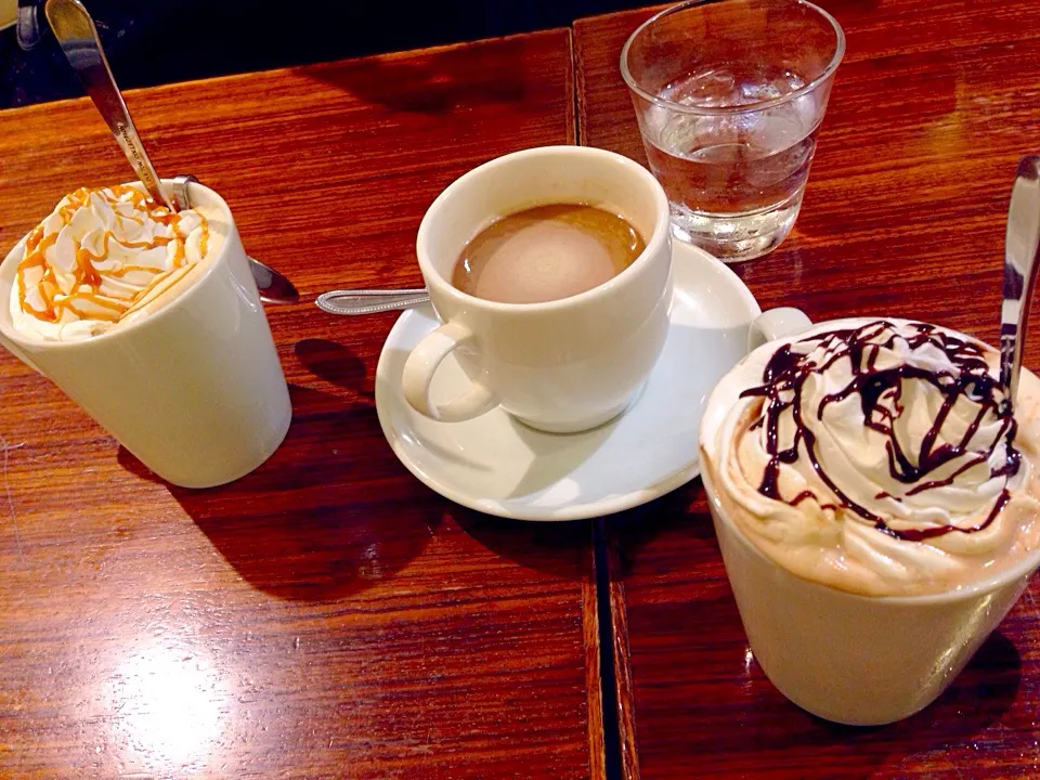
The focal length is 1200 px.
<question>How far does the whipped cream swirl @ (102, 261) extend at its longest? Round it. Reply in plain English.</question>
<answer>Best guess, 3 inches.</answer>
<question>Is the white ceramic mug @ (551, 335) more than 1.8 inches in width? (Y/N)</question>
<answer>Y</answer>
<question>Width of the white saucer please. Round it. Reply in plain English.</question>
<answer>Something like 5 inches.</answer>
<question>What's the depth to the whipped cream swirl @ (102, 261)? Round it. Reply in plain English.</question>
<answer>Somewhere near 16 inches.</answer>
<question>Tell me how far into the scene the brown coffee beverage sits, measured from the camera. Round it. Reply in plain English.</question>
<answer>I'd say 17 inches.</answer>
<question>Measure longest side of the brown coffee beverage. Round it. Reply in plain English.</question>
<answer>3 inches or so.</answer>
